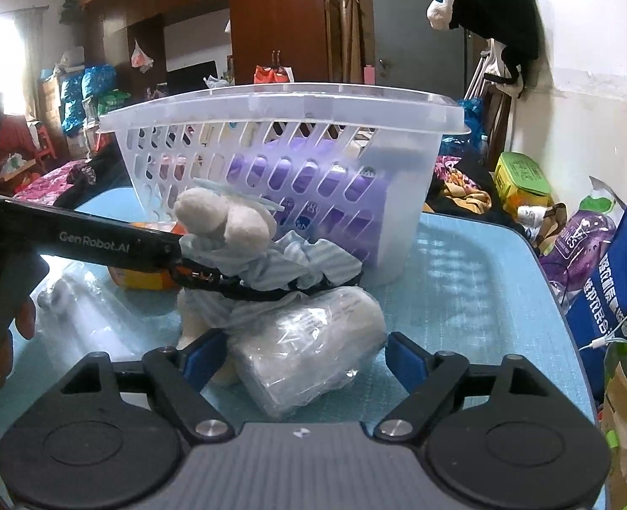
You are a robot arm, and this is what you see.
> From this vantage point, how far off is point (382,76), in inches? Number only.
86.7
> Is the camera more than 8 in away from point (572,302)? Answer yes or no.
Yes
> Which of point (245,115) or point (326,218) is the shorter distance from the camera?
point (245,115)
> Estimate how far from the lens point (487,63) is. In inches, please. Number only.
44.5
> Is point (349,138) nearer than 7.6 in to the camera or not? Answer yes or no.
Yes
